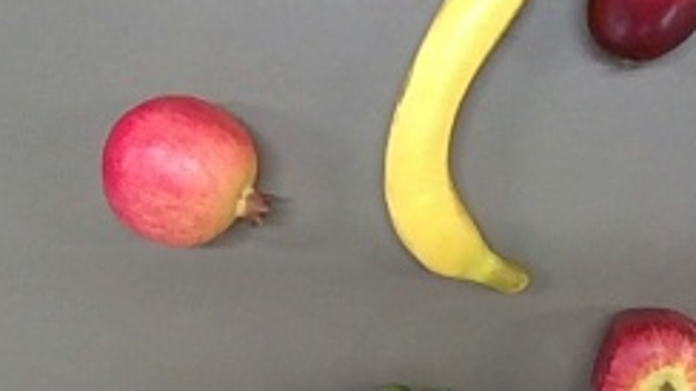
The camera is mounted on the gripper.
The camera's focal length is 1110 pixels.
Prompt: For a person standing where the camera is and facing the same way, which hand, right or left, is nearer to the pinkish-red round fruit @ (178, 161)?
[A] left [B] right
Response: A

Prompt: Which way would a fan aimed from the banana at the pinkish-red round fruit @ (178, 161) push the air, right or left as seen by the camera?
[A] right [B] left
Response: B

